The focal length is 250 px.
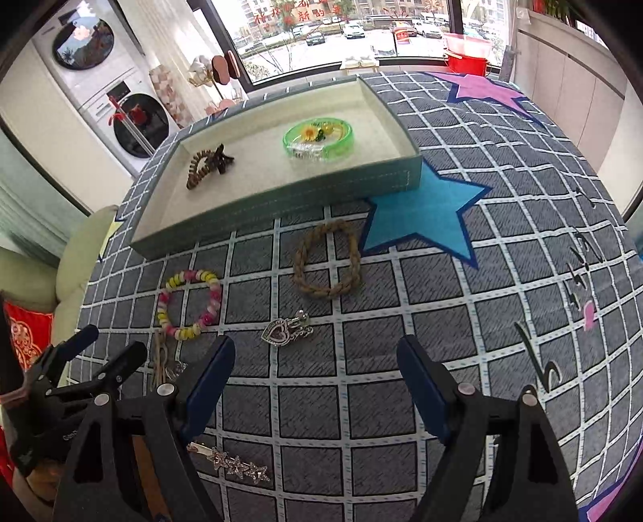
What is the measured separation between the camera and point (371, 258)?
16.7cm

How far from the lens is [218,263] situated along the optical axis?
202 millimetres

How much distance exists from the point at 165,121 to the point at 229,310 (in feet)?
6.20

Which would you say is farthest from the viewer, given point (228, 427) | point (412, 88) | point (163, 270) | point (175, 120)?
point (175, 120)

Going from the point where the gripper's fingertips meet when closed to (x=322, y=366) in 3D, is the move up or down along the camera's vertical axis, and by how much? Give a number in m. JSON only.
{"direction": "down", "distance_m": 0.019}

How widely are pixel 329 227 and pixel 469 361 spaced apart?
0.13m

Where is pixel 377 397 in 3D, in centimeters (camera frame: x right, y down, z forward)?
(3.6, 7.0, 12.5)

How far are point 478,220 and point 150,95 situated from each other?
196.9 centimetres

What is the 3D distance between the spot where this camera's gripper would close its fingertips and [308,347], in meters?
0.02

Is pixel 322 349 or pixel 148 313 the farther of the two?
pixel 148 313

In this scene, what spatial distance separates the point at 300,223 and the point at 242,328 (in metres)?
0.09

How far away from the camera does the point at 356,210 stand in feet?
0.62

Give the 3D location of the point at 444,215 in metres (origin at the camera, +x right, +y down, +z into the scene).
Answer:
(0.099, -0.045, 0.167)

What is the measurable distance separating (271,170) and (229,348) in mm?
195

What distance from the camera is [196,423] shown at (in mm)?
65

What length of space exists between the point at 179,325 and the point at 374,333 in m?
0.16

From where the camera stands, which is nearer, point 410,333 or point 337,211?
point 410,333

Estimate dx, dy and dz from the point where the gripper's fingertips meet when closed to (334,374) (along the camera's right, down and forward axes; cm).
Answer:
(1.1, 2.3, 0.8)

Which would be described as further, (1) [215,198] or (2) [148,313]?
(1) [215,198]

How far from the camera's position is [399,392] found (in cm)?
12.3

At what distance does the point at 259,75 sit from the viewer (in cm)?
150.6

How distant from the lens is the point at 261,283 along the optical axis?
7.10 inches

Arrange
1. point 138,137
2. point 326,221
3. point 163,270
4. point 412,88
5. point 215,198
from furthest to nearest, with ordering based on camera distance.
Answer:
point 138,137 → point 412,88 → point 215,198 → point 163,270 → point 326,221

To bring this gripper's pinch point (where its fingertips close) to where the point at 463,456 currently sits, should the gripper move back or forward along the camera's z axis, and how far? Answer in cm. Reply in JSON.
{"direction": "back", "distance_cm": 8.7}

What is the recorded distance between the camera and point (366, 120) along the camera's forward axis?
0.25 metres

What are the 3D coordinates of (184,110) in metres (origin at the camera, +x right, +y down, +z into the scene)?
(-0.998, -1.256, 1.388)

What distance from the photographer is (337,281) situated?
6.52 inches
